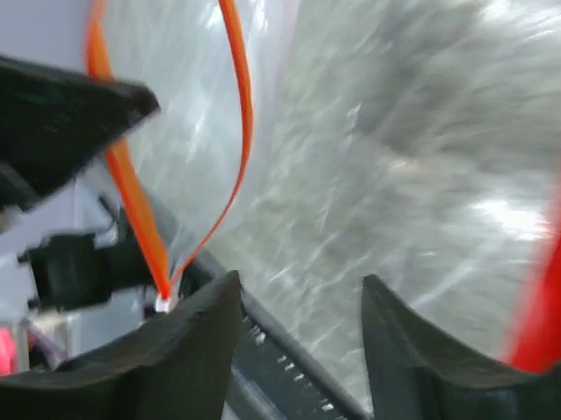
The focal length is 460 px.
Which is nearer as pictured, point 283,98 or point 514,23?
point 514,23

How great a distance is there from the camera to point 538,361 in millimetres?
165

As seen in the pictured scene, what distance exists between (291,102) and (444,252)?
0.17 meters

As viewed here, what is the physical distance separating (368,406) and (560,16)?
28.8 cm

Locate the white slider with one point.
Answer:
(167,304)

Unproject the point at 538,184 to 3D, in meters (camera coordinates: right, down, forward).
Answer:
(0.136, -0.014, 0.229)

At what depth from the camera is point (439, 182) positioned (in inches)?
10.82

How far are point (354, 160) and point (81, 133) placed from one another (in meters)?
0.18

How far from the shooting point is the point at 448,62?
0.26 metres

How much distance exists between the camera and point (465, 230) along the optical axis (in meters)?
0.26

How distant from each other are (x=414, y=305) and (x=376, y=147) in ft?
0.36

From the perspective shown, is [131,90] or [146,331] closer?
[146,331]

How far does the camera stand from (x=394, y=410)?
0.08 metres

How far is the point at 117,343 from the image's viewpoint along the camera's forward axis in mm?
88

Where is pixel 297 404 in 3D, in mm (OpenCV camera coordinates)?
(15, 177, 406)

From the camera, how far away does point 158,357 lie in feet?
0.26

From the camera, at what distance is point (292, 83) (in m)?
0.36

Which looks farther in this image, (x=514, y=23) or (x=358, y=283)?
(x=358, y=283)
